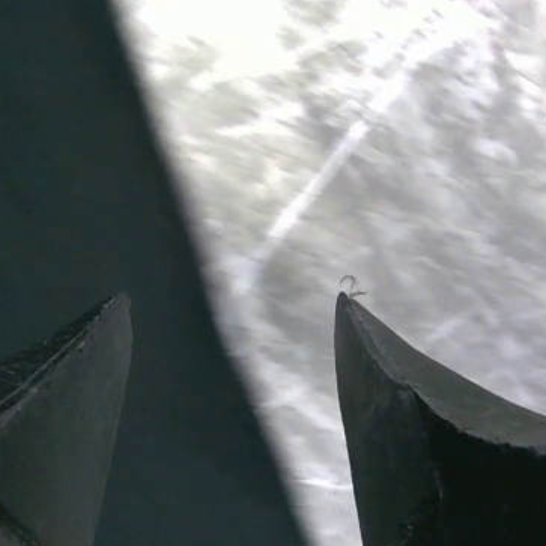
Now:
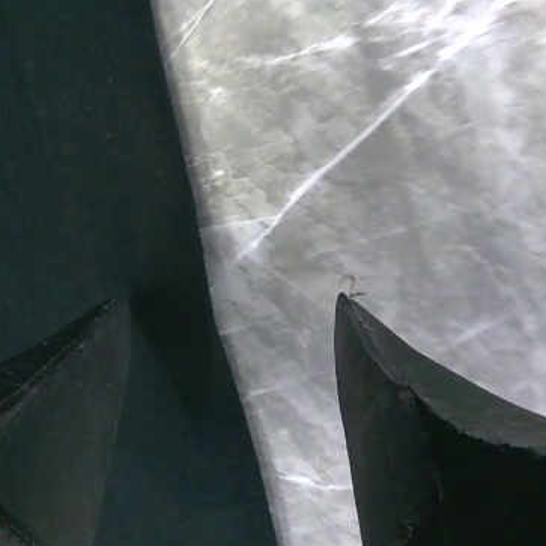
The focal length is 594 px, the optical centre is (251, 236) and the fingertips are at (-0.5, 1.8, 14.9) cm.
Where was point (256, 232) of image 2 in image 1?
[249, 266]
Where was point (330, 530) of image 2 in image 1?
[354, 530]
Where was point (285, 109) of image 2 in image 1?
[257, 165]
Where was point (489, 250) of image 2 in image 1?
[443, 258]
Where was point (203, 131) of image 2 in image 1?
[194, 190]
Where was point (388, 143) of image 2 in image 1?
[342, 181]
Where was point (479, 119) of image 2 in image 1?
[410, 153]
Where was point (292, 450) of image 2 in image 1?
[308, 455]
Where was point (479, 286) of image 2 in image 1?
[440, 289]
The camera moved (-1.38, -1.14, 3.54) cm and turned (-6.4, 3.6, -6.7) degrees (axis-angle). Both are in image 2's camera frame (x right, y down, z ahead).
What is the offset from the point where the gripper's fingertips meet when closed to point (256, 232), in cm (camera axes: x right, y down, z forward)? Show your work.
In image 1: (249, 266)
Lens distortion: small
Corrected for the turn = (249, 266) rotated by (6.4, -3.6, 6.7) degrees = (212, 197)
Shift in x = 212 − 256 = -44 px
Pixels from centre = 212 − 251 = -39 px
Depth = (focal length × move right − pixels from centre × move ahead) ÷ shift = (594 × (-1.38) − (-39) × 3.54) ÷ (-44) = (-819.72 − (-138.06)) ÷ (-44) = -681.66 ÷ (-44) = 15.5 cm
Right of the camera = (x − centre x) × depth ÷ focal length = (256 − 251) × 15.5 ÷ 594 = 0.1 cm
Down from the camera = (y − centre y) × depth ÷ focal length = (232 − 236) × 15.5 ÷ 594 = -0.1 cm
Offset = (right, down, depth) − fingertips = (0.1, -0.1, 15.5) − (-0.5, 1.8, 14.9) = (0.6, -1.9, 0.6) cm
Is that point where the fingertips would close? no
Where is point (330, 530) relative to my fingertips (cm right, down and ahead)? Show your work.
In image 1: (354, 530)
Lens distortion: small
Corrected for the turn = (354, 530) rotated by (6.4, -3.6, 6.7) degrees = (283, 457)
Shift in y = 457 − 530 = -73 px
Pixels from centre = 457 − 236 = 221 px
Depth = (focal length × move down − pixels from centre × move ahead) ÷ shift = (594 × (-1.14) − 221 × 3.54) ÷ (-73) = (-677.16 − 782.34) ÷ (-73) = -1459.5 ÷ (-73) = 20.0 cm
Right of the camera = (x − centre x) × depth ÷ focal length = (330 − 251) × 20.0 ÷ 594 = 2.7 cm
Down from the camera = (y − centre y) × depth ÷ focal length = (530 − 236) × 20.0 ÷ 594 = 9.9 cm
Offset = (right, down, depth) − fingertips = (2.7, 9.9, 20.0) − (-0.5, 1.8, 14.9) = (3.2, 8.1, 5.1) cm
Is that point where the fingertips would close? no
